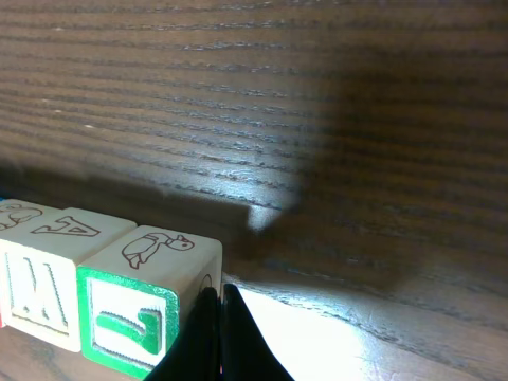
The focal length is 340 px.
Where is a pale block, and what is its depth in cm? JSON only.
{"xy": [38, 257], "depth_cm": 9.1}
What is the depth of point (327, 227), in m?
0.092
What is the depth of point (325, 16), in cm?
8.0
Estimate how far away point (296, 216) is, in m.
0.094
